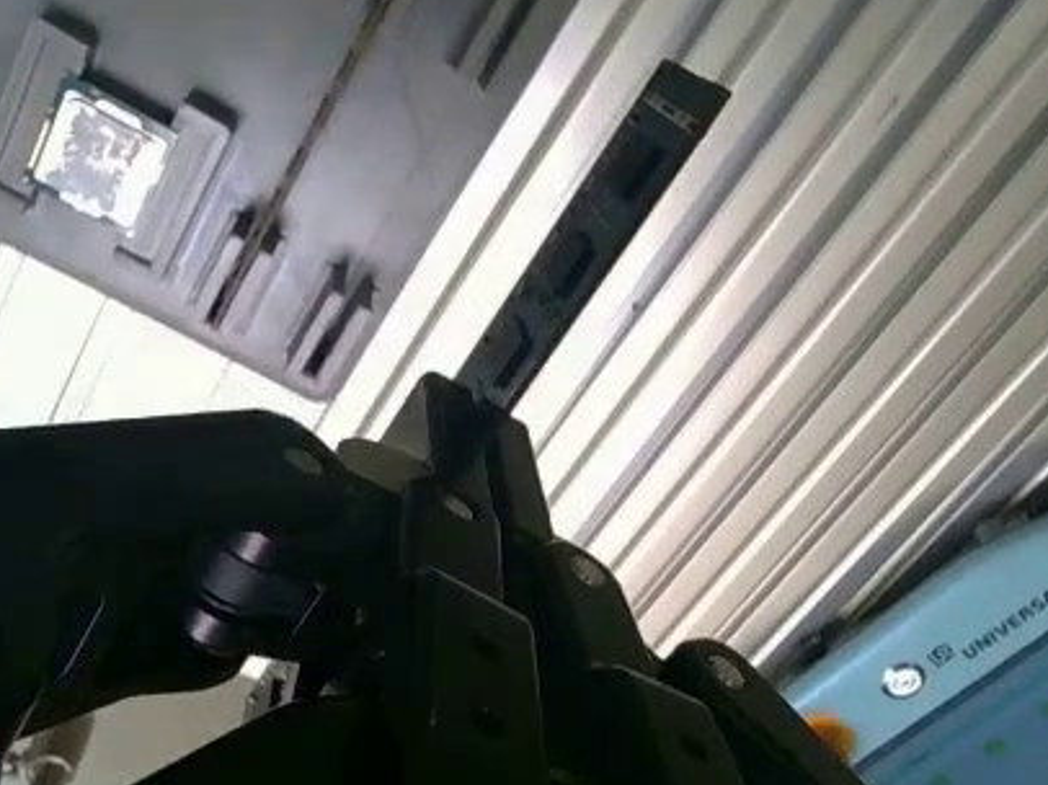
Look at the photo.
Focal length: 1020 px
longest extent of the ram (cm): 5.2
